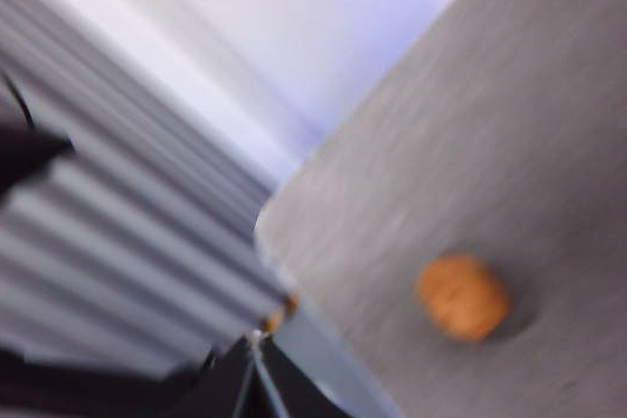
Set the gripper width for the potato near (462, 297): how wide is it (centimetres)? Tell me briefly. About 8.0cm.
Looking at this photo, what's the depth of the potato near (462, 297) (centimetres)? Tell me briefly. I'd estimate 45.4cm.
